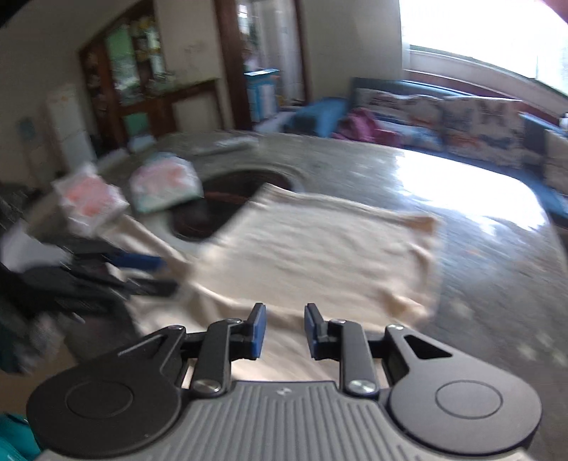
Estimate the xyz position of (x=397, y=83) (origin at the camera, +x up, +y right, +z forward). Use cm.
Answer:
(115.5, 81.1, 148.6)

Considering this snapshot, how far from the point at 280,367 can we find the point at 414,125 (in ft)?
5.862

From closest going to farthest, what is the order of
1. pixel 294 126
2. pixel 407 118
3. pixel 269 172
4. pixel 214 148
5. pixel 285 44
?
pixel 269 172 → pixel 214 148 → pixel 294 126 → pixel 407 118 → pixel 285 44

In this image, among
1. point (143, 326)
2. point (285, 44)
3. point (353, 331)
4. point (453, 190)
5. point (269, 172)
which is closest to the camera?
point (353, 331)

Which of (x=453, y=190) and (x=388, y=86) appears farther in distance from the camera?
(x=388, y=86)

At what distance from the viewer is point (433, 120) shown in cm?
141.0

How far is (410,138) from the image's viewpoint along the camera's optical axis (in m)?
1.374

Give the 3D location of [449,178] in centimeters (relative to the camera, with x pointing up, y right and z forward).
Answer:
(13.7, 34.1, 45.1)

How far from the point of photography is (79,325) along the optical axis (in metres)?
0.263

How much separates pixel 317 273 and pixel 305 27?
2171mm

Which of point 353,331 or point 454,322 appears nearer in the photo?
point 353,331

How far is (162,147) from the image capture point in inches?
30.64

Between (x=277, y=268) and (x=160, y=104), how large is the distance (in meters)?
2.122

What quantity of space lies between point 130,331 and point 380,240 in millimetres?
329

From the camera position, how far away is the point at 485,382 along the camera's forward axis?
0.047 m

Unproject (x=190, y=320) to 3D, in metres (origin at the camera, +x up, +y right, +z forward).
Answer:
(-0.078, -0.097, 0.255)

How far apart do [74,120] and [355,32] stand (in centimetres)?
396.5

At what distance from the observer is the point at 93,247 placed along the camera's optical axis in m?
0.213

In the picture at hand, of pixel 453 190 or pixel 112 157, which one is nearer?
pixel 453 190

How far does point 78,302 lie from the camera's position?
0.474 feet

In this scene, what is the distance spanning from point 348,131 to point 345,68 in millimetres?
743

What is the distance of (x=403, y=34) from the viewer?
1.302m

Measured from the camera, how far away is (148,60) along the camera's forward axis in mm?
2434
